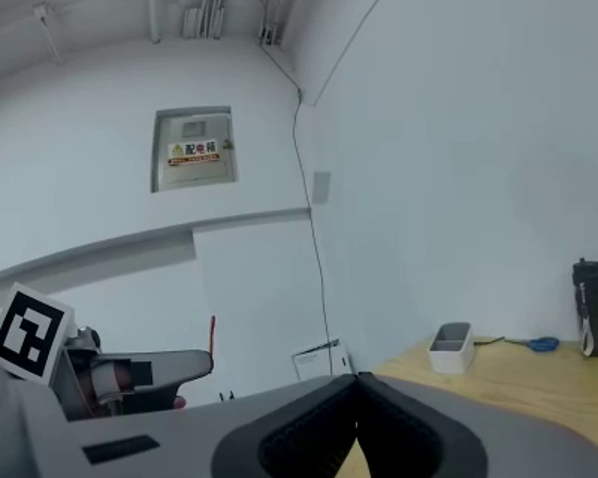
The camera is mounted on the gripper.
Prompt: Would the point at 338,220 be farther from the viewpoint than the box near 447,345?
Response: yes

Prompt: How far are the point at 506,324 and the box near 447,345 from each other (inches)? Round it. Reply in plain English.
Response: Between the point at 506,324 and the box near 447,345, the distance is 8 inches.

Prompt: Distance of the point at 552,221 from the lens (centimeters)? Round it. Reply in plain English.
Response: From where the picture was taken, the point at 552,221 is about 30 centimeters away.

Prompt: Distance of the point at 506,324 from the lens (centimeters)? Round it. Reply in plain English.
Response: The range from the camera to the point at 506,324 is 42 centimeters.

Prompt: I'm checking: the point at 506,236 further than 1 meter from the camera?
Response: no

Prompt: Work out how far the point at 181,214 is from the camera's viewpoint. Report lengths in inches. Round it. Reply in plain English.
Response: The point at 181,214 lies at roughly 45 inches from the camera.

